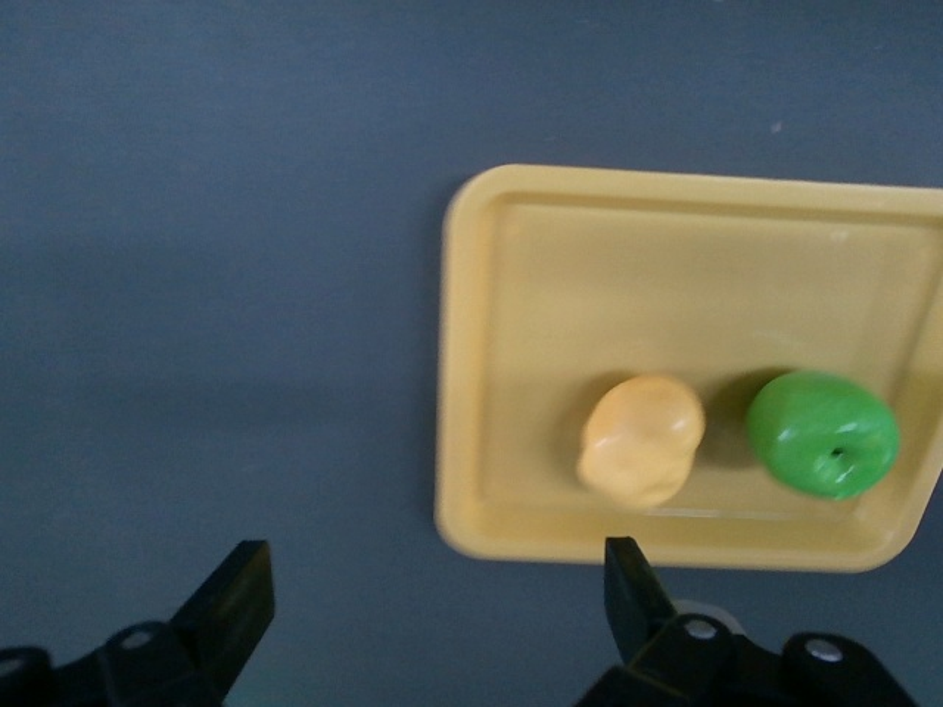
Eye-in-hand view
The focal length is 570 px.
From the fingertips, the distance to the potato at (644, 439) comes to 21.7cm.
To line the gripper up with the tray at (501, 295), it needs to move 2.6cm to the right.
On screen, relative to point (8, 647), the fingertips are higher.
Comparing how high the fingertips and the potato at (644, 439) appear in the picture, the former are lower.
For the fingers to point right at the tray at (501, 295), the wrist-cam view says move up.
